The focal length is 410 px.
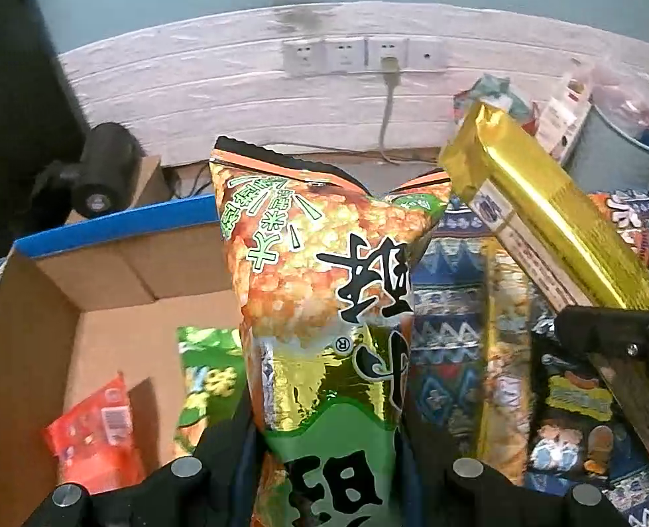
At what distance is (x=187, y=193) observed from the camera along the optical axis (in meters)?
0.96

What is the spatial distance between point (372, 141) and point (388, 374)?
3.045ft

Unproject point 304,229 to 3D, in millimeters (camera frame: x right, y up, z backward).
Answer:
(-5, 9, -105)

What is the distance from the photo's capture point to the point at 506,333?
0.942 feet

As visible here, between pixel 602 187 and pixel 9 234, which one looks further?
pixel 602 187

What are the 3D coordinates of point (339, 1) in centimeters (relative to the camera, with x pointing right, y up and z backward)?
(2.8, 50.8, -67.1)

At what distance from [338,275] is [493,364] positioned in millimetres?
221

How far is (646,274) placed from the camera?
129 mm

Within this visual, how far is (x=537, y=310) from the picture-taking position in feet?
1.06

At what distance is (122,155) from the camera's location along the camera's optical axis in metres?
0.81

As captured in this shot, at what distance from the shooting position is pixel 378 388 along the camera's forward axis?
0.288 ft

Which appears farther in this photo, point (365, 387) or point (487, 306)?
point (487, 306)

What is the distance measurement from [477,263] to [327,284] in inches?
11.72

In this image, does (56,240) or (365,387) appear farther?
(56,240)

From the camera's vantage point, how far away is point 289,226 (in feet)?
0.35

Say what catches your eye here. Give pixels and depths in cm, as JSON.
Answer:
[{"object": "cardboard box", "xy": [15, 343], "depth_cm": 24.8}, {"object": "red packet", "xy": [95, 435], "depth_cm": 23.6}, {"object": "green packet", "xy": [207, 376], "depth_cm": 24.1}, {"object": "orange-and-green puffed-snack bag", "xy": [327, 316], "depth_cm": 9.3}]

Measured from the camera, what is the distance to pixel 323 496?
80 millimetres

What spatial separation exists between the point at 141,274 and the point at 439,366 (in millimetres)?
255
